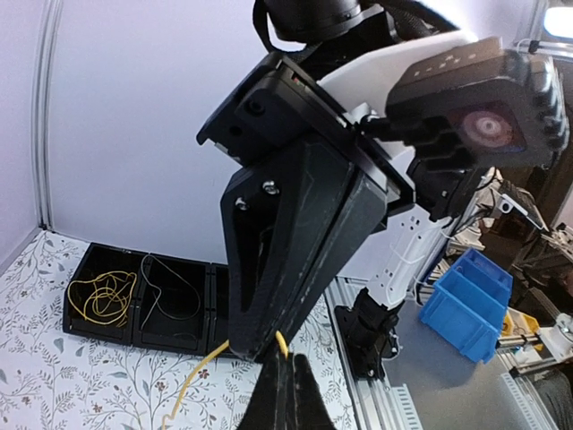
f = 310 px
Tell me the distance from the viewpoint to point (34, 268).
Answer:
47.4 cm.
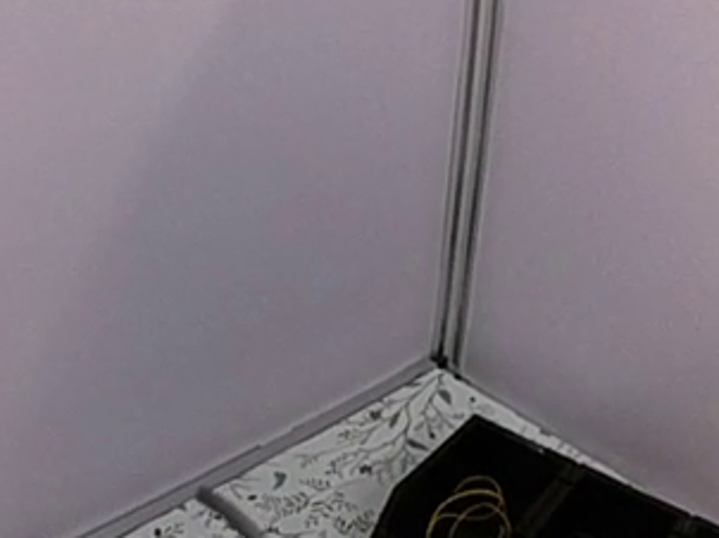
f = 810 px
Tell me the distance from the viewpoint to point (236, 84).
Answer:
68.0 cm.
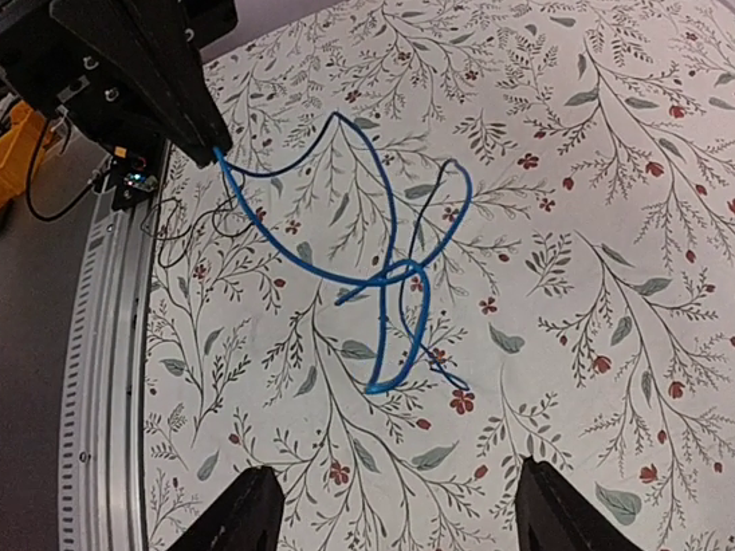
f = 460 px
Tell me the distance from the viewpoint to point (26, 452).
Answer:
40.1 cm.
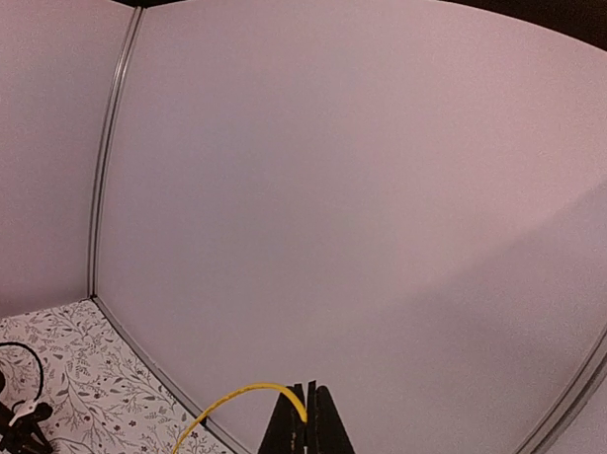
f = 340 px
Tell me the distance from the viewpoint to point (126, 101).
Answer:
81.4 cm.
